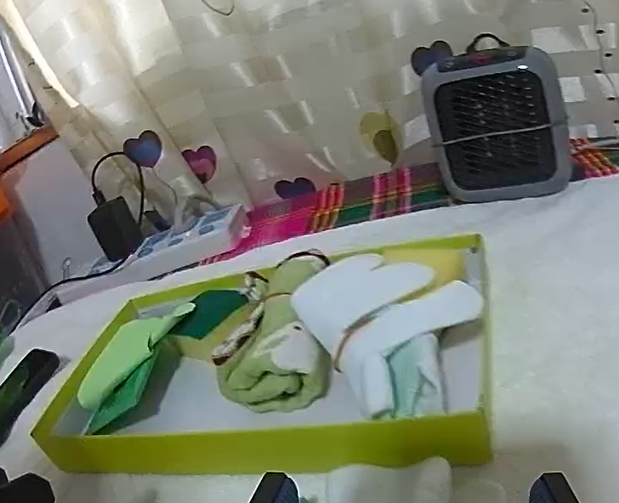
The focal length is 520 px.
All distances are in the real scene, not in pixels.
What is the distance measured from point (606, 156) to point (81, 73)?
583 mm

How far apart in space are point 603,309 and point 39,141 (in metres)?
0.728

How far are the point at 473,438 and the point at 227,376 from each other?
0.132 meters

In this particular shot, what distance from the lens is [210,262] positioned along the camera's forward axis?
0.551 m

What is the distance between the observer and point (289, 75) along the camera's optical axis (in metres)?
0.560

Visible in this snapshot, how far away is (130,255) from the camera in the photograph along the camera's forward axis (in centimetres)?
59.9

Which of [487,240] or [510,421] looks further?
[487,240]

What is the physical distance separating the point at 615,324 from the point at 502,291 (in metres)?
0.075

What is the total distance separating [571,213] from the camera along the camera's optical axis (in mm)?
355

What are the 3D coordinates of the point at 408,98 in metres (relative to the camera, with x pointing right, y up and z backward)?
(0.099, 0.166, -0.539)

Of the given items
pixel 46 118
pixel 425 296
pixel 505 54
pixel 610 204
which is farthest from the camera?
pixel 46 118

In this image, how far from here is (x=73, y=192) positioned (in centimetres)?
68.8

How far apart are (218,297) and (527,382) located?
211mm

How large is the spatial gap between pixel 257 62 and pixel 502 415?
46.0cm

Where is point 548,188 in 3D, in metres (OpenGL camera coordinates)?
(0.199, 0.060, -0.411)

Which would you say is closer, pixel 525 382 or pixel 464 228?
pixel 525 382

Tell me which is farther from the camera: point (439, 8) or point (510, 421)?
point (439, 8)

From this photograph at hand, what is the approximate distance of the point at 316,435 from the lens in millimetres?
211

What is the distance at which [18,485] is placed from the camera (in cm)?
16.2

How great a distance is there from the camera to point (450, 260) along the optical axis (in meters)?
0.285

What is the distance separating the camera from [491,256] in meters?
0.345

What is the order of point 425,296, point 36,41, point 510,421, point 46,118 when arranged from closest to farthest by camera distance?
point 510,421
point 425,296
point 36,41
point 46,118

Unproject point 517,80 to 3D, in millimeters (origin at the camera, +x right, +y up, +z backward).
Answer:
(159, 145, -384)
